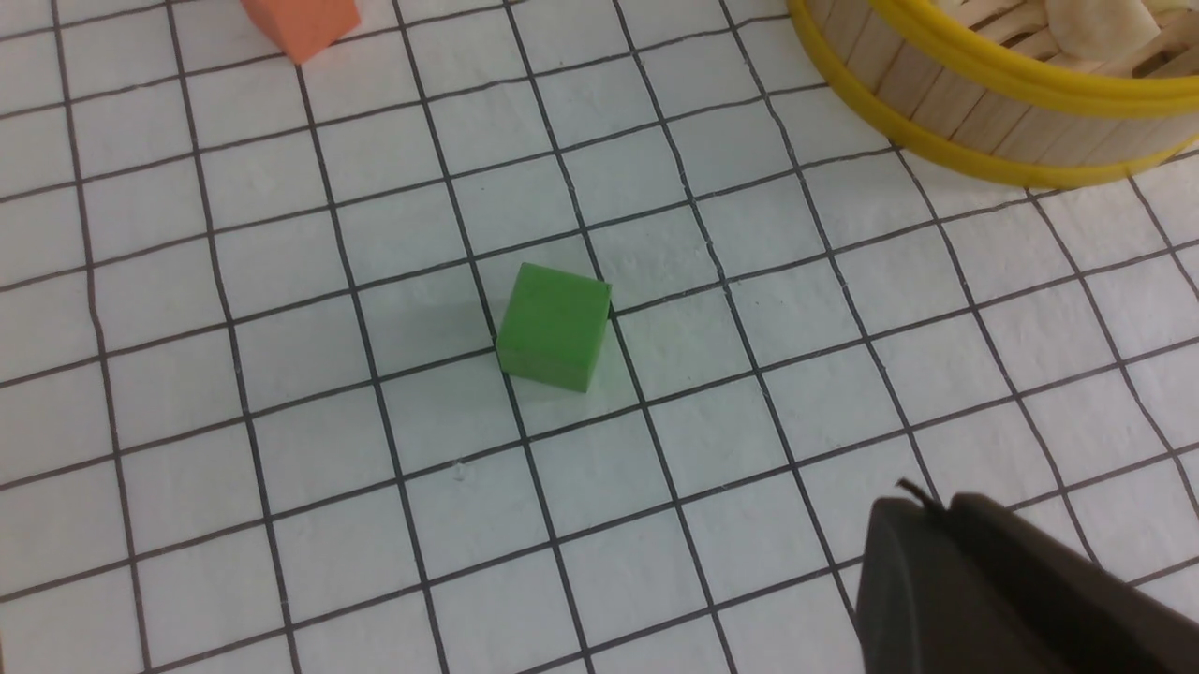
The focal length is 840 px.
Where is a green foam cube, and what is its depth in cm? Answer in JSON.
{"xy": [555, 319], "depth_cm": 30.4}
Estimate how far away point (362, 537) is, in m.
0.308
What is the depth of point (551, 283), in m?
0.309
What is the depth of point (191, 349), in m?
0.329
